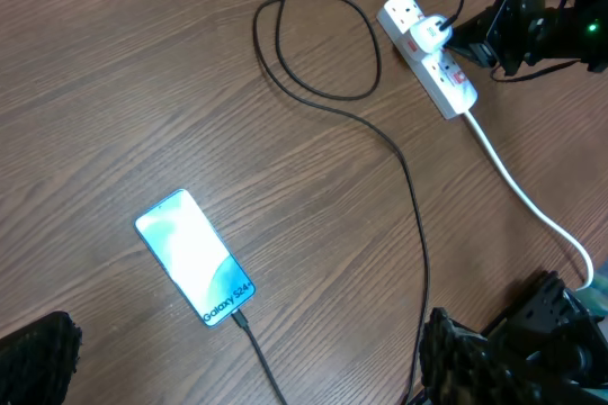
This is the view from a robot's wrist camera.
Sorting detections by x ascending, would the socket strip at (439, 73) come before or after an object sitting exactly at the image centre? after
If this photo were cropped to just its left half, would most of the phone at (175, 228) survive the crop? yes
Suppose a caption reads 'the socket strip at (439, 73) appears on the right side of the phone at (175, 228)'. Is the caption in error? no
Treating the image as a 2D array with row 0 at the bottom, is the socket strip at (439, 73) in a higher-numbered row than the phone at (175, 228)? yes
